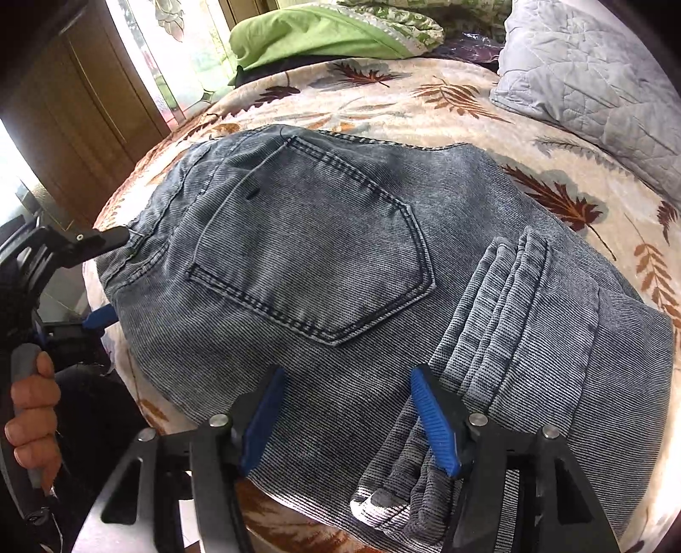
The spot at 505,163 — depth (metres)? About 0.190m.
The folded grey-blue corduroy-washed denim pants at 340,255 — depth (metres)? About 0.136m.
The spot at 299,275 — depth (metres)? About 0.132m.
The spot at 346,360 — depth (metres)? About 0.115m.
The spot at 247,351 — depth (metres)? About 0.116m.
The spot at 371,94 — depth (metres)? About 0.290m.
